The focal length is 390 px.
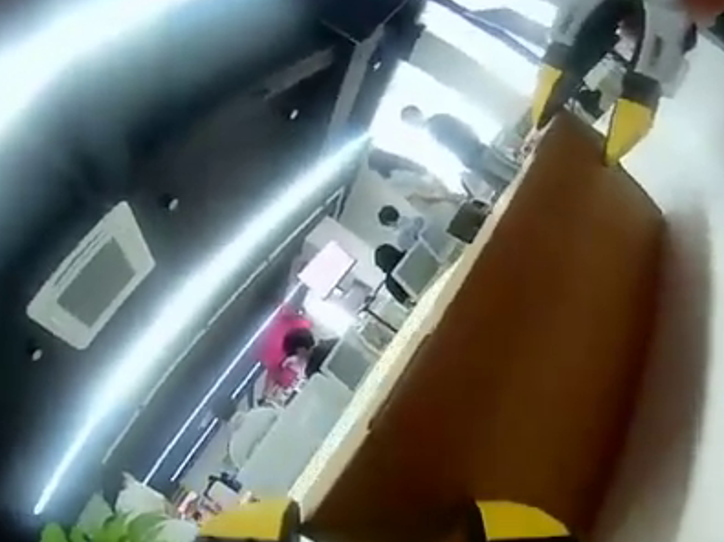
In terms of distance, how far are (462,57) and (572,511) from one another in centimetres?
489.6

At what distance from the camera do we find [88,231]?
1.934 metres

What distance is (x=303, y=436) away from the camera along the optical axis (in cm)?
109.8

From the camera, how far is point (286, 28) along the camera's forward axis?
9.255ft

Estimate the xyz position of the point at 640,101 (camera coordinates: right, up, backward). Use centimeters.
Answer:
(16.8, 11.5, -17.7)

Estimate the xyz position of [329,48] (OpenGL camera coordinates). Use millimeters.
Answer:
(-355, 2370, -3582)

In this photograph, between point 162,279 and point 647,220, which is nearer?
point 647,220

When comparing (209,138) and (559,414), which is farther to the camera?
(209,138)

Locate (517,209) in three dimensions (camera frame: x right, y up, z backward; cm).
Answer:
(7.1, 3.0, -16.7)

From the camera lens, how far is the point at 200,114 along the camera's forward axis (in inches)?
103.06

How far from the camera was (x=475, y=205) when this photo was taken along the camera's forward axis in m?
3.255

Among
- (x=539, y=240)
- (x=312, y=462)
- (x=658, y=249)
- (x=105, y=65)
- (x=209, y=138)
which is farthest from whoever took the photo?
(x=209, y=138)

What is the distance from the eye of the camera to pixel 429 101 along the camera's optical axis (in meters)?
4.548

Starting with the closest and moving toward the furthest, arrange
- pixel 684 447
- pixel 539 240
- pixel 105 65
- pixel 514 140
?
pixel 684 447 → pixel 539 240 → pixel 105 65 → pixel 514 140

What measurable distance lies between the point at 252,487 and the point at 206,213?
2.963m

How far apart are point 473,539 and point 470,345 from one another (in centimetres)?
6.6

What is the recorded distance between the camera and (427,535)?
3.87 inches

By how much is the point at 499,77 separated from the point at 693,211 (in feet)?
14.997

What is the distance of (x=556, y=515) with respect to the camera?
0.368 feet

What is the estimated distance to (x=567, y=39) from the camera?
20.7 cm

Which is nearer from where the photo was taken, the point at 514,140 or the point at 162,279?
the point at 162,279

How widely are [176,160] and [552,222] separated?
3.055 m

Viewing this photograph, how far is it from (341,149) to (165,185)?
2.782 m
